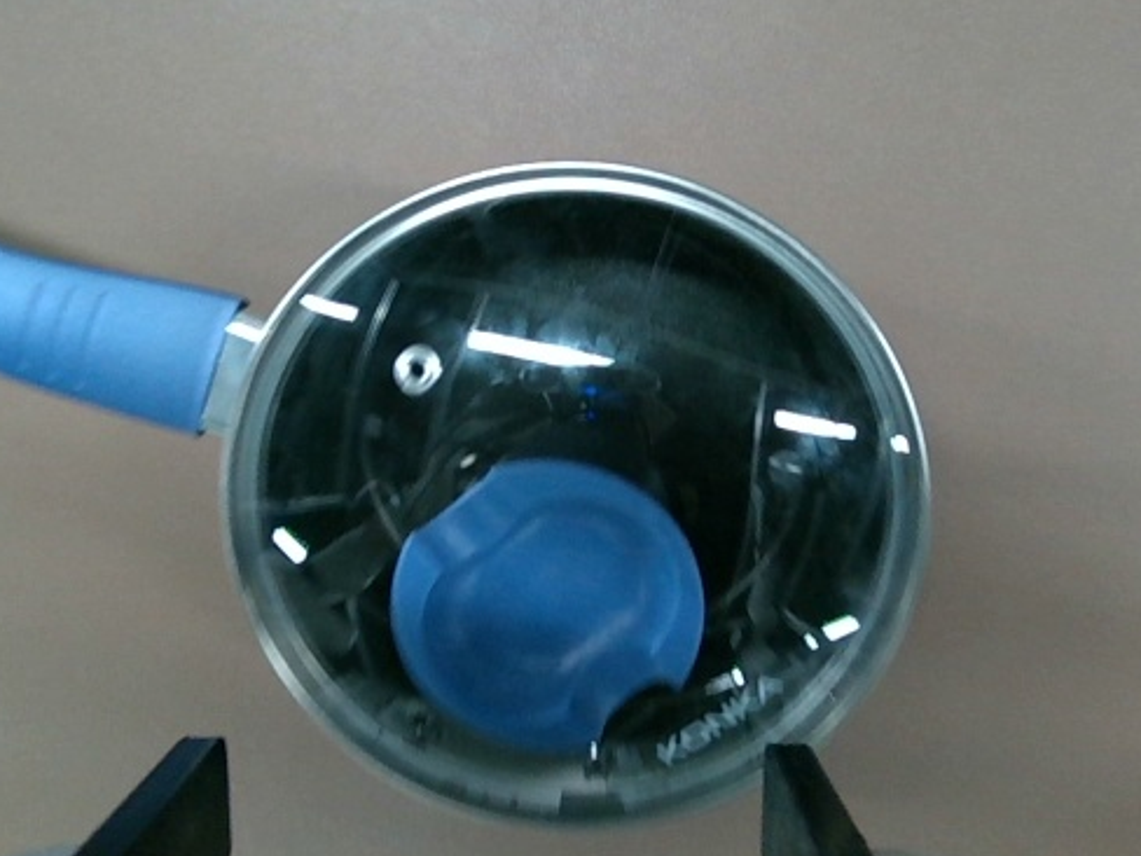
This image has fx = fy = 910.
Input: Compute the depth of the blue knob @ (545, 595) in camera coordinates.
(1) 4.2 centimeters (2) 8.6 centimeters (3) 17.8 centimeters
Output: (3) 17.8 centimeters
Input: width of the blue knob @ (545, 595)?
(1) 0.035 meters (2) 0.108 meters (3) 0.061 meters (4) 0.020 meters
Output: (3) 0.061 meters
